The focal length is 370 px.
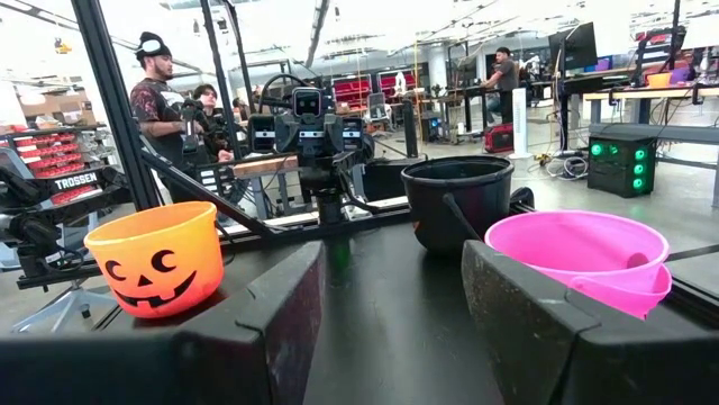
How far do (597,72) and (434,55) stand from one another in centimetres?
235.0

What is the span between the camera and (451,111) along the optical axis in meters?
5.684

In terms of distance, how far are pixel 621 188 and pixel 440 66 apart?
321.2 cm

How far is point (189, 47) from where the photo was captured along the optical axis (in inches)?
184.23

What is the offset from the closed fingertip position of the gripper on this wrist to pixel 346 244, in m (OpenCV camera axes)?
(-0.030, 0.066, 0.596)

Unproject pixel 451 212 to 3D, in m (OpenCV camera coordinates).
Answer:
(0.137, 0.017, 0.533)

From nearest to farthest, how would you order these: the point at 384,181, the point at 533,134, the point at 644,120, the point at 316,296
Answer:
1. the point at 316,296
2. the point at 384,181
3. the point at 644,120
4. the point at 533,134

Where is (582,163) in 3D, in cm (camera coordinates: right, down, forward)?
(230.5, -37.5, 371.1)

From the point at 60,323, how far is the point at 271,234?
78.66 inches

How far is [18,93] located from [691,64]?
5.929 metres

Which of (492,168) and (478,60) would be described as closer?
(492,168)

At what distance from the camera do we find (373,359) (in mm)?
385

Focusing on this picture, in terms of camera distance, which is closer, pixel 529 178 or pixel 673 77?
pixel 673 77

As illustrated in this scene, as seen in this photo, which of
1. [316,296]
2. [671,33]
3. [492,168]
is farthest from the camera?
[671,33]

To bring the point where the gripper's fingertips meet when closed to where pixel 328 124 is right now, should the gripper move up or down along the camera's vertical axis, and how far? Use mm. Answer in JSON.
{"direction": "up", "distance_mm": 140}

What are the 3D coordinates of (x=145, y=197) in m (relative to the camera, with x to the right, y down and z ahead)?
(-0.412, -0.006, 0.710)

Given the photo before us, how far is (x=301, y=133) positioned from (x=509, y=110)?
5.142 metres

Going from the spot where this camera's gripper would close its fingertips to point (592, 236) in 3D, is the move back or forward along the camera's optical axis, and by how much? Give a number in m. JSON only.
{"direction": "forward", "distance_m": 0.279}

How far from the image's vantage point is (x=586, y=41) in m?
3.493

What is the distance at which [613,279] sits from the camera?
0.899 feet

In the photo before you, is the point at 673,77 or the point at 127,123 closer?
the point at 127,123

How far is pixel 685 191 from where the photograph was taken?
2.940m

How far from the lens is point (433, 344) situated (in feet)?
1.297

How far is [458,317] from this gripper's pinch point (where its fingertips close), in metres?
0.362

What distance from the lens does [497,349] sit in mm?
86

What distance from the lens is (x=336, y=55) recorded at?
5.241 meters

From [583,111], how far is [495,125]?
51.32 inches
